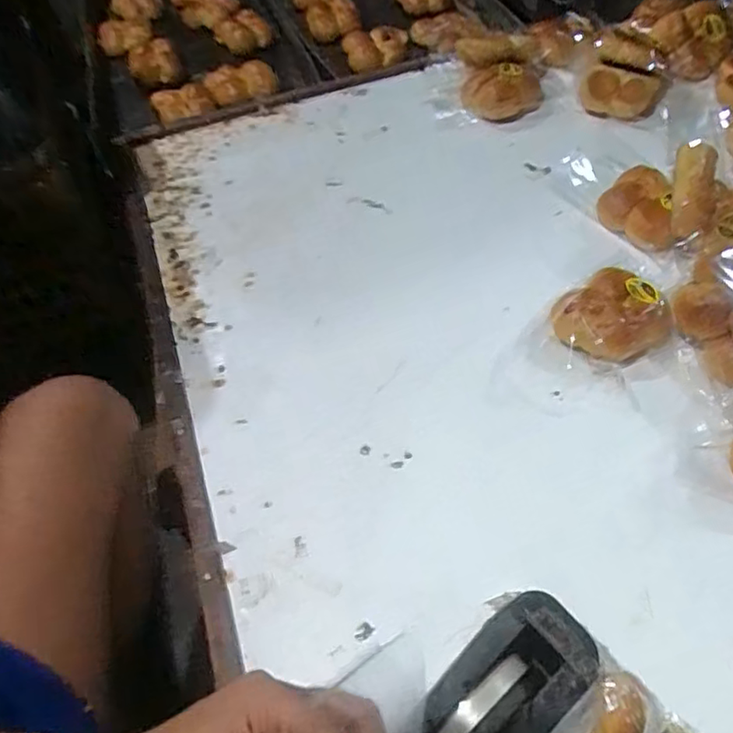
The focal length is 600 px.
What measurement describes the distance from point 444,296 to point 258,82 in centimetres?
71.5

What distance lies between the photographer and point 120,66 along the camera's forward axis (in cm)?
128.5

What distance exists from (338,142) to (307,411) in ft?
1.513

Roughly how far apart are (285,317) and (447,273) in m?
0.197

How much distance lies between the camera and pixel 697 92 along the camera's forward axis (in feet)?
2.830

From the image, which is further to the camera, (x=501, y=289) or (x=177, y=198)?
(x=177, y=198)

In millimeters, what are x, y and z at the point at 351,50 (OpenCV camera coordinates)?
(-29, -630, 1182)

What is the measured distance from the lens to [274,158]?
887mm

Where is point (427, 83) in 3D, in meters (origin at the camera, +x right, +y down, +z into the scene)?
(0.096, -0.443, 0.919)

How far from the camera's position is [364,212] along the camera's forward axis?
791mm

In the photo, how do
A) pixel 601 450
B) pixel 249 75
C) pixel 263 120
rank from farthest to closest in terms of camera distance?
pixel 249 75
pixel 263 120
pixel 601 450

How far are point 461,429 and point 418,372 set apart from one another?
0.266 feet

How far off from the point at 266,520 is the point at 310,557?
0.185ft

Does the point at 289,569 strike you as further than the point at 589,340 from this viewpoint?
No

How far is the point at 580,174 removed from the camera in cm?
76.4

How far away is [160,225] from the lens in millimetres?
812

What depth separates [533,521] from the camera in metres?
0.539

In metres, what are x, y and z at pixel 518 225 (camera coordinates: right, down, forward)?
(0.197, -0.182, 0.750)

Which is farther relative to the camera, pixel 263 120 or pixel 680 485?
pixel 263 120

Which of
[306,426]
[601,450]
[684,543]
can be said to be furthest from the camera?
[306,426]

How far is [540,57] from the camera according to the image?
88.4cm

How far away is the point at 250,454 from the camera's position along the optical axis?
616mm

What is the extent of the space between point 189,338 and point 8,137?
0.309m
